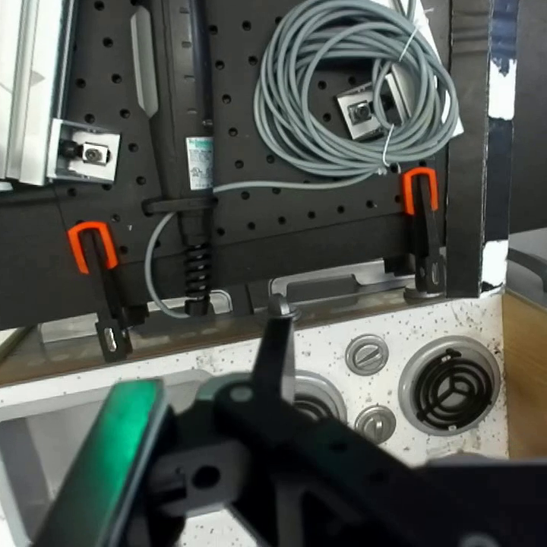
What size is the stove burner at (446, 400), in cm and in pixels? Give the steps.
Physical span ≈ 9.5 cm
Edge pixels: (431, 426), (471, 360)
Apparent span = √((471 - 431)² + (426 - 360)²) = 77 px
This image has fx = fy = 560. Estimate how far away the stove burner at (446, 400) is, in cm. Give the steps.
Depth = focal length · physical span / apparent span = 560 · 9.5 / 77 = 69.1 cm
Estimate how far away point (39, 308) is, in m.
0.445
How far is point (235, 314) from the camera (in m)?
0.721
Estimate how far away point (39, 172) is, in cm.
39.4
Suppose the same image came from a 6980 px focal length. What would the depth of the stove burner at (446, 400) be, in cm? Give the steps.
Depth = focal length · physical span / apparent span = 6980 · 9.5 / 77 = 861.2 cm
